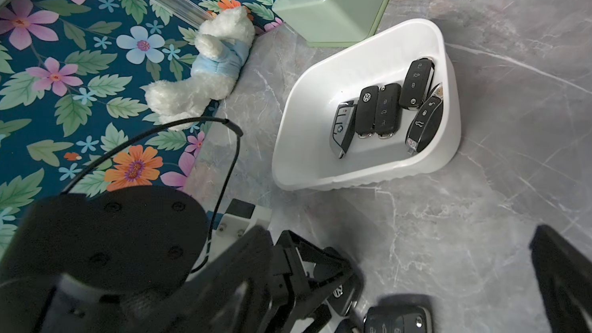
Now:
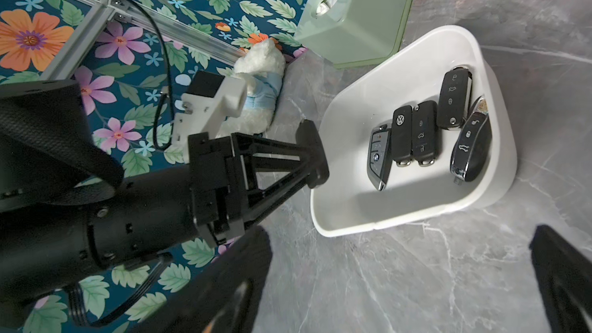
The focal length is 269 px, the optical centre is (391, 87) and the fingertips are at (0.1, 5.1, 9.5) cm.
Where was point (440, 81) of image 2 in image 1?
[407, 68]
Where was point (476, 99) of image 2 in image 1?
[435, 86]
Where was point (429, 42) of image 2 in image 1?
[401, 31]
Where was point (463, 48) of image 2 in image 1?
[430, 41]
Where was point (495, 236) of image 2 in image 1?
[435, 197]
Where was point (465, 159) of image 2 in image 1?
[419, 133]
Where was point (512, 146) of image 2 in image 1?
[458, 126]
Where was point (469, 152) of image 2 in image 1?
[423, 127]
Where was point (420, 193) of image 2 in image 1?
[376, 160]
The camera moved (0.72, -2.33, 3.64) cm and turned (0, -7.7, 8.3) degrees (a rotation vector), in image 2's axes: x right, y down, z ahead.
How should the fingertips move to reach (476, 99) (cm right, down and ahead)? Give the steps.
Match in image 1: (435, 86)
Lens distortion: small
Without the rotation = (435, 86) rotated by (0, 7.7, -8.3) degrees = (472, 77)
Disparity in y = 77 - 99 = -22 px
Pixels from centre = 77 - 87 = -10 px
Depth = (focal length * move down - pixels from centre * move ahead) / disparity = (269 * (-2.33) - (-10) * 3.64) / (-22) = (-626.77 - (-36.4)) / (-22) = -590.37 / (-22) = 26.8 cm
Right of the camera = (x - centre x) * depth / focal length = (476 - 391) * 26.8 / 269 = 8.5 cm
Down from the camera = (y - centre y) * depth / focal length = (99 - 87) * 26.8 / 269 = 1.2 cm
Offset = (right, down, depth) - fingertips = (8.5, 1.2, 26.8) - (0.1, 5.1, 9.5) = (8.4, -3.9, 17.3) cm
If I closed now, would that point be between the fingertips? no
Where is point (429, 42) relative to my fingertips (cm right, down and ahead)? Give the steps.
Match in image 1: (401, 31)
Lens distortion: small
Without the rotation = (401, 31) rotated by (0, 7.7, -8.3) degrees = (429, 27)
Disparity in y = 27 - 42 = -15 px
Pixels from centre = 27 - 87 = -60 px
Depth = (focal length * move down - pixels from centre * move ahead) / disparity = (269 * (-2.33) - (-60) * 3.64) / (-15) = (-626.77 - (-218.4)) / (-15) = -408.37 / (-15) = 27.2 cm
Right of the camera: about 3.8 cm
Down from the camera: about -4.3 cm
Offset = (right, down, depth) - fingertips = (3.8, -4.3, 27.2) - (0.1, 5.1, 9.5) = (3.7, -9.4, 17.7) cm
If I closed now, would that point be between the fingertips? no
